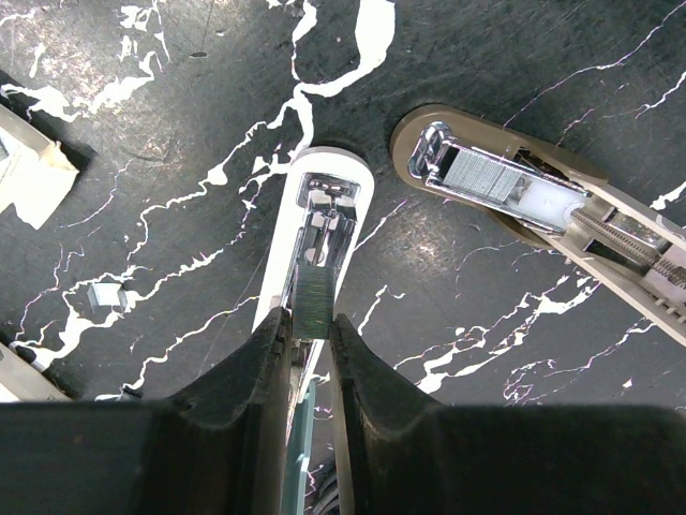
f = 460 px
Question: Let me know the depth of pixel (551, 281). I need it in centimeters. Answer in a sentence.
Answer: The distance from the camera to pixel (551, 281) is 19.6 centimetres.

Question: Report the depth value at pixel (61, 177). I need it in centimeters. Answer in a sentence.
Answer: The distance between the lens and pixel (61, 177) is 14.7 centimetres.

Question: So how far away from us is pixel (285, 123) in this picture in centimeters? Answer in a sentence.
Answer: The picture puts pixel (285, 123) at a depth of 15.2 centimetres.

Question: the depth at pixel (382, 273) in centimeters? Answer in a sentence.
Answer: Measured from the camera, pixel (382, 273) is 18.8 centimetres away.

Question: Give the 3D distance separating pixel (120, 86) and pixel (61, 177). I need it in centimeters. Answer in a sentence.
Answer: The distance separating pixel (120, 86) and pixel (61, 177) is roughly 3.6 centimetres.

Question: what depth is pixel (120, 86) at
I need it in centimeters. Answer in a sentence.
Answer: From the lens, pixel (120, 86) is about 14.1 centimetres away.

